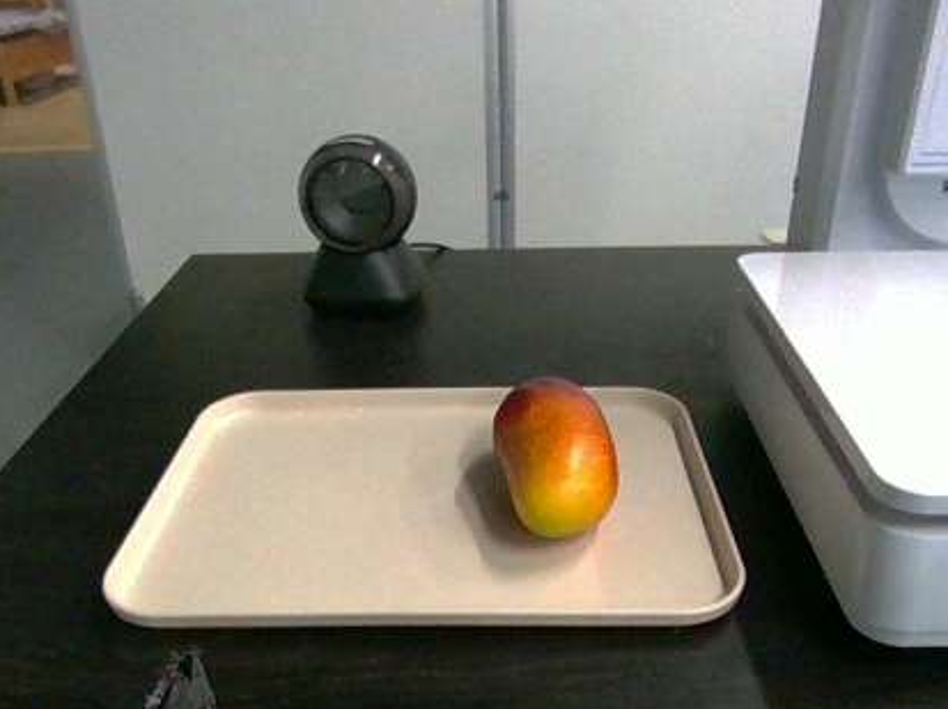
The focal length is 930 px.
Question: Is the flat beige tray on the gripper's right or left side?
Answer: left

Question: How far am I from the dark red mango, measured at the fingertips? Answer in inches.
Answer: ~13.8 inches

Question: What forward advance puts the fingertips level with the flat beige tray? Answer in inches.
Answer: ~12.3 inches

